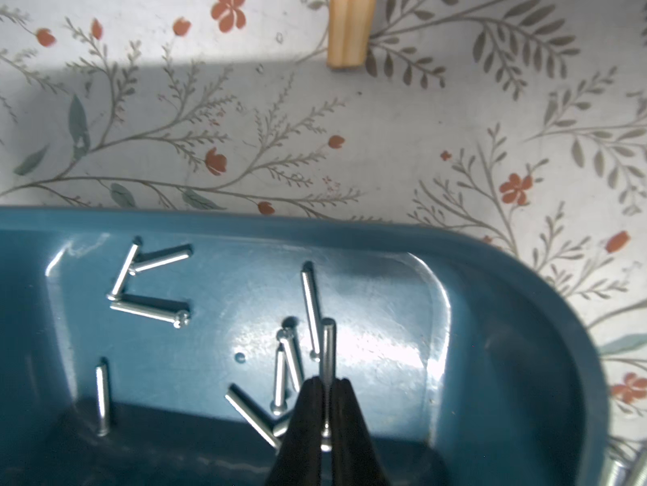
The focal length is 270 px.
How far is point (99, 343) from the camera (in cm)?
15.7
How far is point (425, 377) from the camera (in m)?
0.138
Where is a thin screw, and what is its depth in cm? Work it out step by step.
Pixel: (178, 318)
Edges: (111, 308), (189, 320)
Size in the image = √((189 − 111)² + (320 − 308)²) = 79 px
Real size ≈ 4.3 cm
Distance from the camera = focal length × real size ÷ size in the image = 270 × 4.3 ÷ 79 = 14.7 cm
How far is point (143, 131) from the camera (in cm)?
13.7
